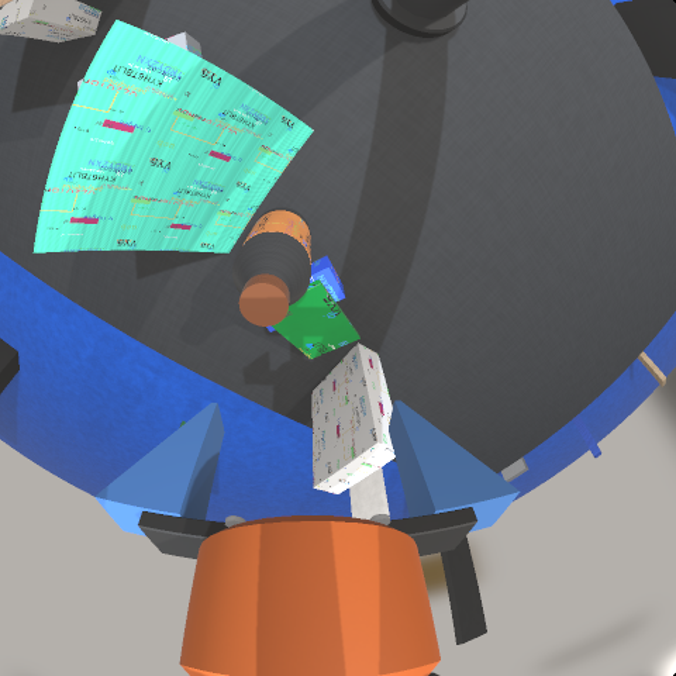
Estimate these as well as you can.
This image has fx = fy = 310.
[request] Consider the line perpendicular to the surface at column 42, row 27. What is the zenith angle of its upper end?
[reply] about 89°
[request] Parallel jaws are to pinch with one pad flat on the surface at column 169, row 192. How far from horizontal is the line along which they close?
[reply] about 38°
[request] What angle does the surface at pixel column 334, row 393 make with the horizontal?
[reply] about 90°
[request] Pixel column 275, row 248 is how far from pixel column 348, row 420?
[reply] about 200mm
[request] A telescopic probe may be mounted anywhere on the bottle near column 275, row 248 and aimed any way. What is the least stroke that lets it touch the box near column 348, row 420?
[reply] about 133mm
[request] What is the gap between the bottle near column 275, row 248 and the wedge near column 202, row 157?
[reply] about 7mm
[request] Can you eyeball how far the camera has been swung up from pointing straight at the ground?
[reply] about 36°
